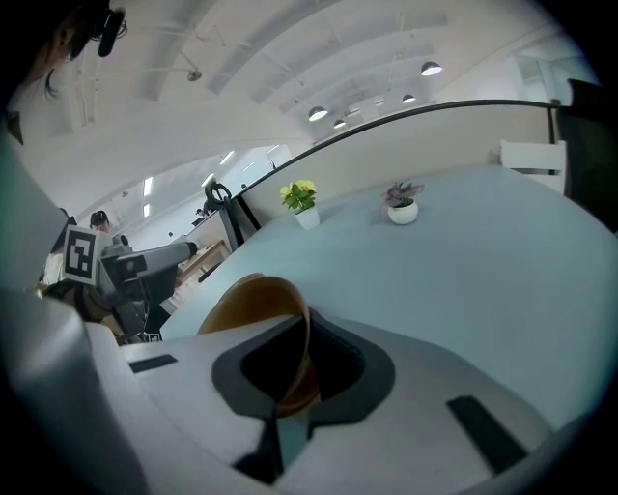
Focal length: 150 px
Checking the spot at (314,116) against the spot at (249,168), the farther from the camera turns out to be the spot at (249,168).
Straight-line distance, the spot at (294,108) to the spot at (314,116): 1.91 meters.
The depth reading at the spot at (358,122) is 4.22 meters.
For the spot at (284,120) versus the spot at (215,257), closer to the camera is the spot at (215,257).
